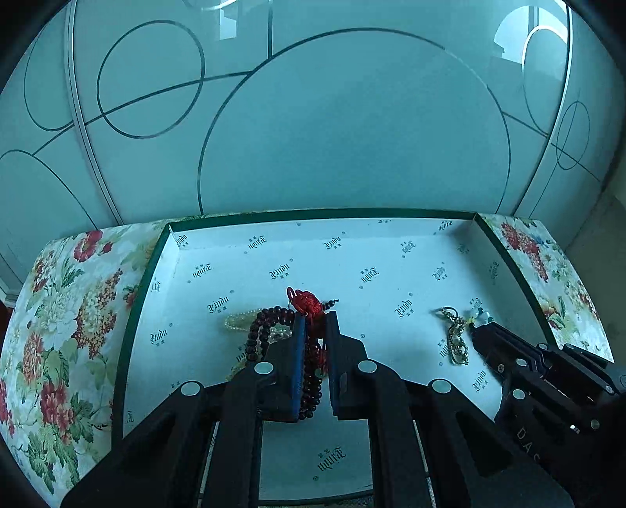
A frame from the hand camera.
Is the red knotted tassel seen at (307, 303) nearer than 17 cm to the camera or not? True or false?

true

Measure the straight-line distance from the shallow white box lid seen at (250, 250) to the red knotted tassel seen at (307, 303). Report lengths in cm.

11.9 cm

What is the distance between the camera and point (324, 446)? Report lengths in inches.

4.6 in

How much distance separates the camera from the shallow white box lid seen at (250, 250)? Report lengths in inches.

8.7 in

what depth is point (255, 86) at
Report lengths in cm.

19.4 cm

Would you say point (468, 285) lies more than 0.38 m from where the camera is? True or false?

false

